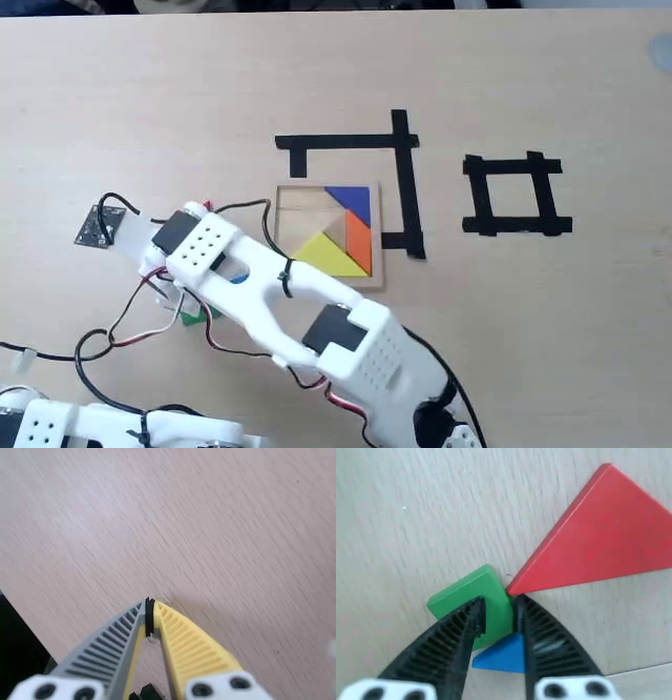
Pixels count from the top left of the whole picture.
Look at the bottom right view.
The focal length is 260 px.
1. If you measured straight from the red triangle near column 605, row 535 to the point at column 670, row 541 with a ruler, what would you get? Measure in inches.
1.1
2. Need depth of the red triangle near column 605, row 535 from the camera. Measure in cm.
11.1
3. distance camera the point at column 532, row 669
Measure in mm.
86
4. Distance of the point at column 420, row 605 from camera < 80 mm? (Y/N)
N.
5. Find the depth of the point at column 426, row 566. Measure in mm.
122
